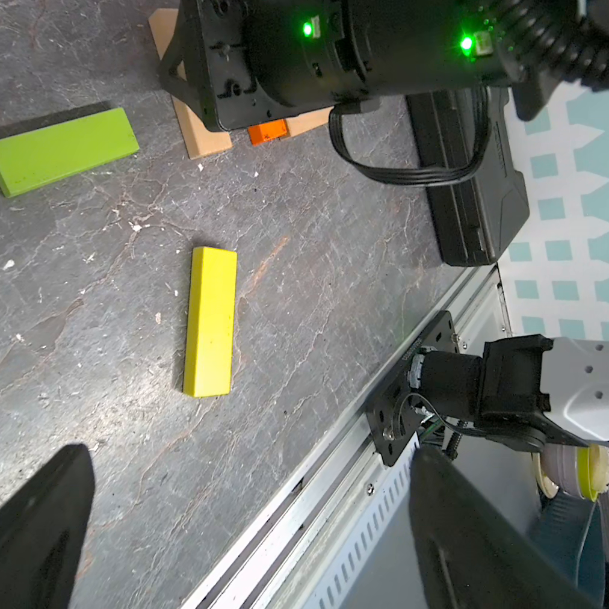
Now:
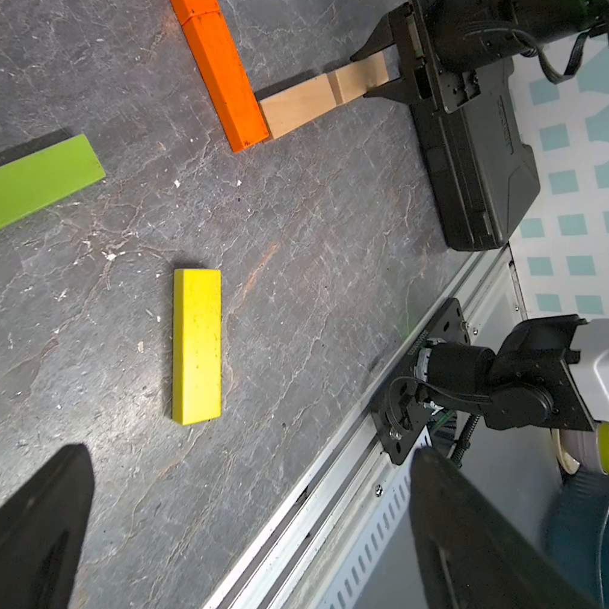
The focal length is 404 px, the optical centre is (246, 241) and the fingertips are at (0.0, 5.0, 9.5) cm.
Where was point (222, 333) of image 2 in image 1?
[234, 313]
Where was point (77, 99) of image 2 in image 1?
[116, 76]
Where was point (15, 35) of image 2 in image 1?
[66, 11]
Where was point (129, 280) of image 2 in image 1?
[152, 252]
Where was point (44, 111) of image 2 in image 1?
[86, 83]
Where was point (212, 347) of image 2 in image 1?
[225, 325]
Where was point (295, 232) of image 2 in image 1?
[304, 228]
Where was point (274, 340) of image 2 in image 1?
[280, 329]
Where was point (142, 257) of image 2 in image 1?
[164, 232]
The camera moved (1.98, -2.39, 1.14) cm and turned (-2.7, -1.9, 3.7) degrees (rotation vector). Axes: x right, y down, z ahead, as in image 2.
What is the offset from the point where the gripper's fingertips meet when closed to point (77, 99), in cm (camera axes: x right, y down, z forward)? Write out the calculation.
In image 1: (116, 76)
Lens distortion: small
Corrected for the turn = (116, 76) rotated by (2.7, 1.9, -3.7) degrees = (117, 64)
Disparity in x = 117 - 77 = 40 px
Pixels from centre = 117 - 246 = -129 px
Depth = (focal length * move right - pixels from centre * move ahead) / disparity = (404 * 1.98 - (-129) * 1.14) / 40 = (799.92 - (-147.06)) / 40 = 946.98 / 40 = 23.7 cm
Right of the camera: about -10.0 cm
Down from the camera: about -7.8 cm
From the fingertips = (right, down, depth) - fingertips = (-10.0, -7.8, 23.7) - (0.0, 5.0, 9.5) = (-10.0, -12.8, 14.2) cm
Is that point where the fingertips would close? no
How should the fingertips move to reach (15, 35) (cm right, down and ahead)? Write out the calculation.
In image 1: (66, 11)
Lens distortion: small
Corrected for the turn = (66, 11) rotated by (2.7, 1.9, -3.7) degrees = (62, 1)
Disparity in x = 62 - 15 = 47 px
Pixels from centre = 62 - 246 = -184 px
Depth = (focal length * move right - pixels from centre * move ahead) / disparity = (404 * 1.98 - (-184) * 1.14) / 47 = (799.92 - (-209.76)) / 47 = 1009.68 / 47 = 21.5 cm
Right of the camera: about -12.3 cm
Down from the camera: about -10.3 cm
From the fingertips = (right, down, depth) - fingertips = (-12.3, -10.3, 21.5) - (0.0, 5.0, 9.5) = (-12.3, -15.3, 12.0) cm
Is that point where the fingertips would close? no
